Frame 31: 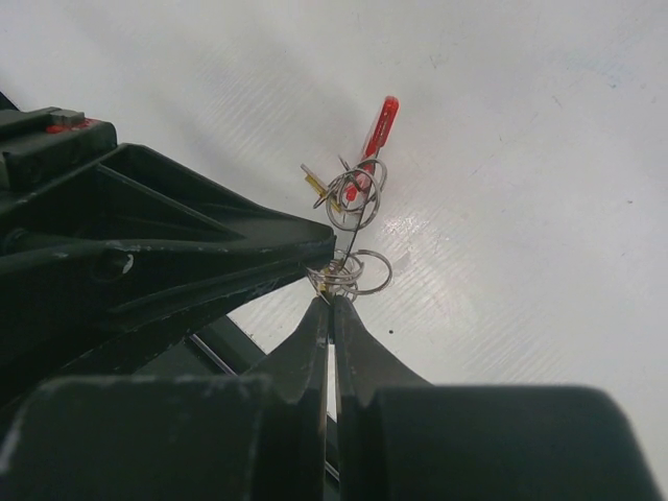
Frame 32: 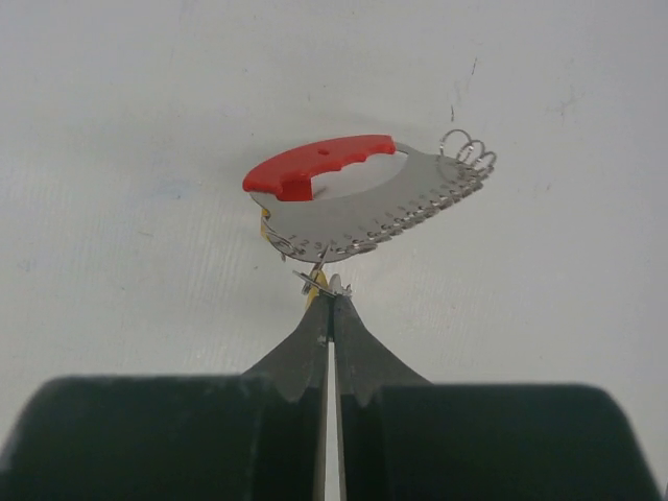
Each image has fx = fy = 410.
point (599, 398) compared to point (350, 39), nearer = Point (599, 398).
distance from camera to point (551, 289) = 36 cm.
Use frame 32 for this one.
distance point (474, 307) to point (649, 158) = 21 cm.
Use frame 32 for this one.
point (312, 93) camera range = 31 cm.
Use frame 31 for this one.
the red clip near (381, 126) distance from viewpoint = 28 cm.
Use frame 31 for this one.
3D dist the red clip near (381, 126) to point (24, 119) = 21 cm.
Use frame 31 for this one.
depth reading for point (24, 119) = 11 cm.
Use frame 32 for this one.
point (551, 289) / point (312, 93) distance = 26 cm.
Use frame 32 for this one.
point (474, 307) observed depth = 35 cm.
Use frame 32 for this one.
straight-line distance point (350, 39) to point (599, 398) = 34 cm.
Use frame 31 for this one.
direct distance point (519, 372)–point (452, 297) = 7 cm.
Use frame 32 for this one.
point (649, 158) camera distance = 36 cm.
